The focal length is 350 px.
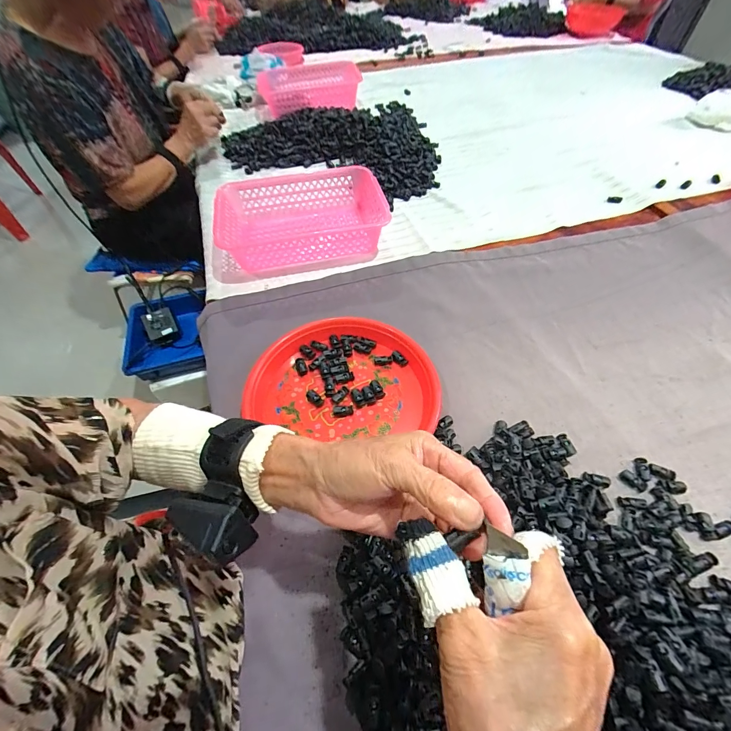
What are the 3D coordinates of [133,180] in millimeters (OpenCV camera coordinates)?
(-538, -431, 812)

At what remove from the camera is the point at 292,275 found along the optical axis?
2.132ft

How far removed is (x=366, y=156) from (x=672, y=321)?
72.7 centimetres

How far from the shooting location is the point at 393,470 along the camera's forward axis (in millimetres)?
198

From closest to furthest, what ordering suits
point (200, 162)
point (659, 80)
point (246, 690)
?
point (246, 690), point (200, 162), point (659, 80)

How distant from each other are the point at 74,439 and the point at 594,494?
0.488 metres

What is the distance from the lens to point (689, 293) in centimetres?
59.3

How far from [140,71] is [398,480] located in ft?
4.177

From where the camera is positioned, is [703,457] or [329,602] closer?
[329,602]

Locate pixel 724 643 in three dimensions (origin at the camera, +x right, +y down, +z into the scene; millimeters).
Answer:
(323, 250, 315)

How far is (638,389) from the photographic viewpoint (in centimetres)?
49.0

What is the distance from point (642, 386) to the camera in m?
0.491

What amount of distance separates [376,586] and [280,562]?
0.349 ft

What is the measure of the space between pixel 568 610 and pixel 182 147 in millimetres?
1161

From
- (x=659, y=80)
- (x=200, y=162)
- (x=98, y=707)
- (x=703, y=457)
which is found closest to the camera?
(x=98, y=707)

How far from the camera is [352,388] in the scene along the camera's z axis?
49.0cm

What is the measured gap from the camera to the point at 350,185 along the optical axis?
0.734 m

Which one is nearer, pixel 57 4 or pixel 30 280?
pixel 57 4

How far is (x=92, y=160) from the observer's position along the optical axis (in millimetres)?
749

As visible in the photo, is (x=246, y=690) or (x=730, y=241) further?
(x=730, y=241)

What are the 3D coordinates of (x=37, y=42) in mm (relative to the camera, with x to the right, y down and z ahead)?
(-618, -608, 658)

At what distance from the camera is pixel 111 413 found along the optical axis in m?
0.296

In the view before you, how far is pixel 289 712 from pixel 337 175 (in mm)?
810
